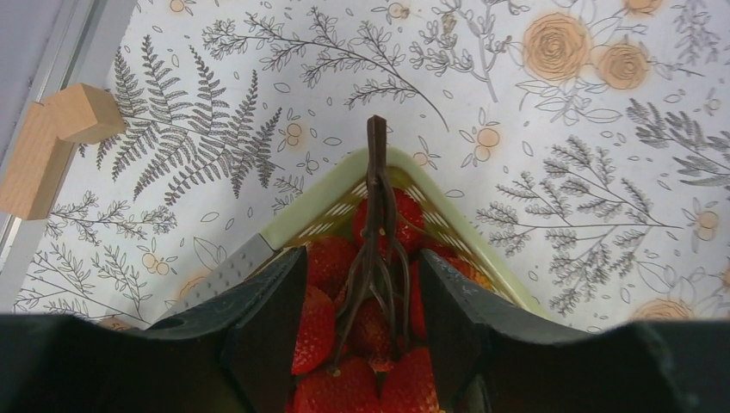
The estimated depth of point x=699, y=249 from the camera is 218mm.
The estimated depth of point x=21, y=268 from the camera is 240mm.
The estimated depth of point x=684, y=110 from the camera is 215mm.
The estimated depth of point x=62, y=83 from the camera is 237mm.
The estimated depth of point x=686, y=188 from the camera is 217mm.
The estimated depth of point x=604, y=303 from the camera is 222mm.
